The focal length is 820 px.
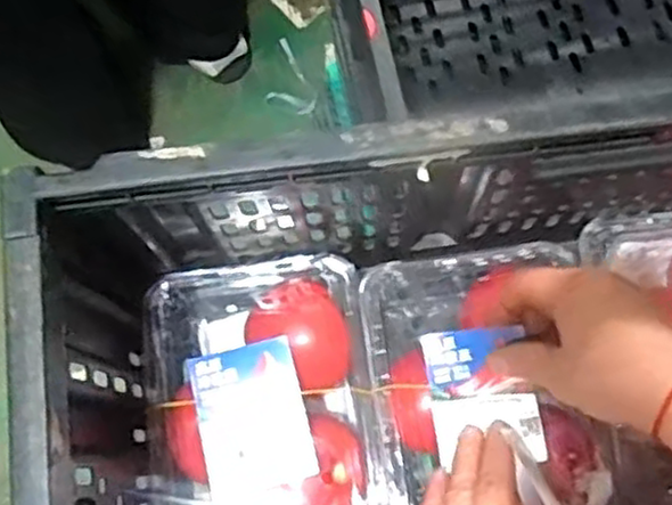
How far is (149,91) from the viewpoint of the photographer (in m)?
1.274

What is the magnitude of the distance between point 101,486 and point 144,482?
81 millimetres

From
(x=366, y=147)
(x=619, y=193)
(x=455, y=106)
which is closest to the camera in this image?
(x=366, y=147)

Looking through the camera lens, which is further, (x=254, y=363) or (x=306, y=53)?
(x=306, y=53)

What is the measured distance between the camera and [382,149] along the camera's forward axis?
35.7cm

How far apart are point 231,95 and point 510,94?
1.715ft

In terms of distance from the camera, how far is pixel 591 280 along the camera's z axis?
40.1 centimetres

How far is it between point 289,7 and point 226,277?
33.58 inches

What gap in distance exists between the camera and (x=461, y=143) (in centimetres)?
35.6

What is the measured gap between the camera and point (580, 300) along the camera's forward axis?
40.1 cm

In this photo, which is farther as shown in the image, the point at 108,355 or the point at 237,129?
the point at 237,129

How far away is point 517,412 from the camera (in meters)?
0.465

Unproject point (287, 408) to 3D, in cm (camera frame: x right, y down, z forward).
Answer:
(-2.7, 8.9, 46.8)

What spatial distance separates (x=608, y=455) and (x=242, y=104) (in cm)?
90.4

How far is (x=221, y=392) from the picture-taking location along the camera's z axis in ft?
1.553

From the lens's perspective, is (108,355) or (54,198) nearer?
(54,198)

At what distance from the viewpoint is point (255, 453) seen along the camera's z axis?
1.524 ft

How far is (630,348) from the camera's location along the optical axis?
386mm

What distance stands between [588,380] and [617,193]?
0.516ft

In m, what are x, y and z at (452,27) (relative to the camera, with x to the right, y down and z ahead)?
(0.125, -0.240, 0.875)

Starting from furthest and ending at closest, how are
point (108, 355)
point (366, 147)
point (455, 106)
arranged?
point (455, 106) > point (108, 355) > point (366, 147)

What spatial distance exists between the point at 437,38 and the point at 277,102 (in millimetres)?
421

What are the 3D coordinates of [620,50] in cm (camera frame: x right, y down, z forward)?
(30.5, -21.7, 87.6)
